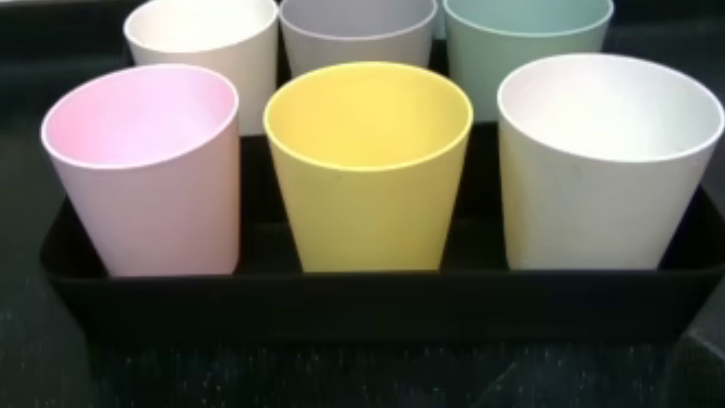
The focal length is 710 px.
Q1. Less than 90cm from the camera: is that where the surface at [1, 69] is? (yes/no)
A1. yes

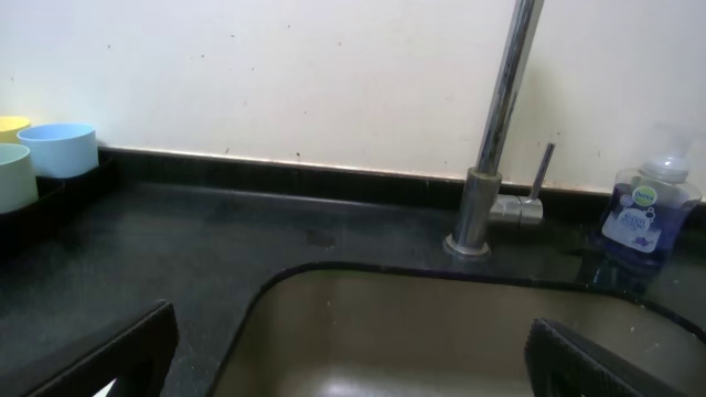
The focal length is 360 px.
Q2. Less than 80cm from the camera: is that where the surface at [427, 182] is? (yes/no)
A2. yes

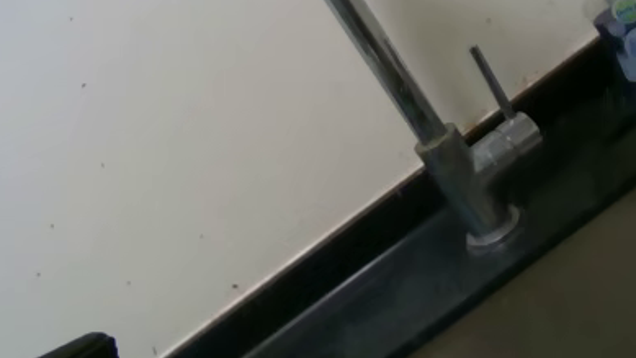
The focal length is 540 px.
Q3. Less than 20cm from the camera: is that where the surface at [61, 7] is? (yes/no)
A3. no

